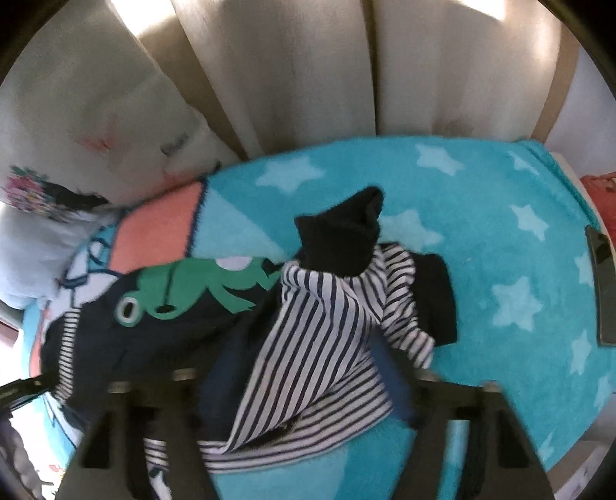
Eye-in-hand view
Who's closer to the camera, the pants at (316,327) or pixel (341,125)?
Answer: The pants at (316,327).
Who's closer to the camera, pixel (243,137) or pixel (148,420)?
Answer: Pixel (148,420).
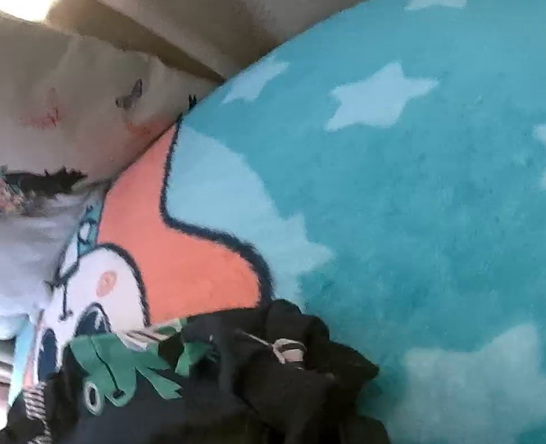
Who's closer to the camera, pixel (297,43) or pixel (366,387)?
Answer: Pixel (366,387).
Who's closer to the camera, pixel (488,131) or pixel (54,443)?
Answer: Pixel (488,131).
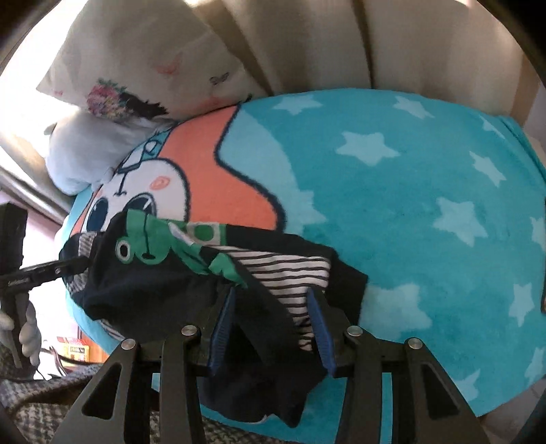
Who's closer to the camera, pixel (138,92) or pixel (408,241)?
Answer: Pixel (408,241).
